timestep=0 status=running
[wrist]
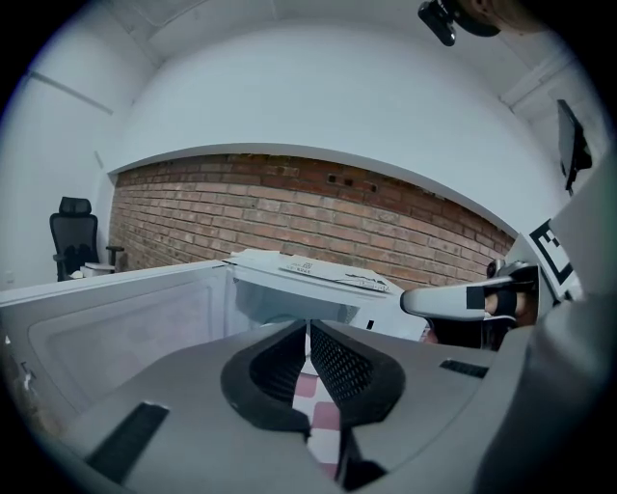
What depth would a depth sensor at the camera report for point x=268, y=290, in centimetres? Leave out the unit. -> 53.5
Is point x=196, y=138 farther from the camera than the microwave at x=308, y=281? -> Yes
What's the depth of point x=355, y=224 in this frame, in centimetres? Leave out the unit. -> 61.8
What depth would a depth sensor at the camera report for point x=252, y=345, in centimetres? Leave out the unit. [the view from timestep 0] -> 6.9
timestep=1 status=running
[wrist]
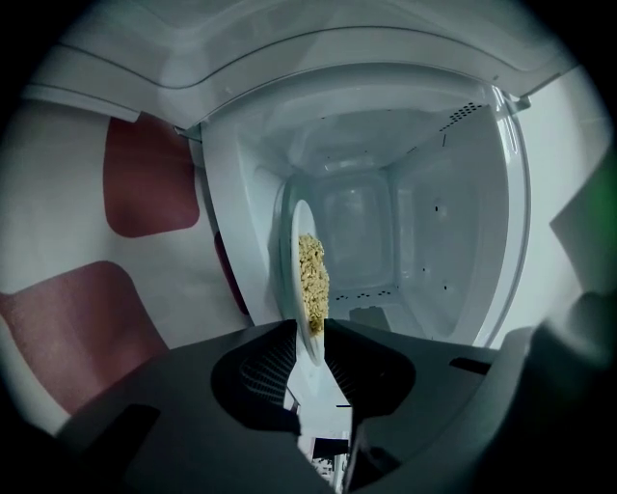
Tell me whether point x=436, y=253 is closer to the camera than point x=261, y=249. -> No
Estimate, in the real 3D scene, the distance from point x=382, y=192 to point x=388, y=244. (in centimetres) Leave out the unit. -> 11.8
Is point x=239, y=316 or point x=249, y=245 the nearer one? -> point x=249, y=245
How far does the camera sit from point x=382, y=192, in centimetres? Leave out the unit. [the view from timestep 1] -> 28.2
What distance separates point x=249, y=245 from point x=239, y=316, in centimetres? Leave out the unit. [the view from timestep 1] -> 6.7
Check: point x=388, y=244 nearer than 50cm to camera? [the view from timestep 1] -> Yes
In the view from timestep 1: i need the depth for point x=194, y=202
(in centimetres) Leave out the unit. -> 8.7
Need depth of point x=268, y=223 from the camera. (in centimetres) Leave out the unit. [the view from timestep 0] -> 64.9
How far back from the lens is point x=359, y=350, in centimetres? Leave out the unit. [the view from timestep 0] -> 6.4
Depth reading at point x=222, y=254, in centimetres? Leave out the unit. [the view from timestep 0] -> 67.5
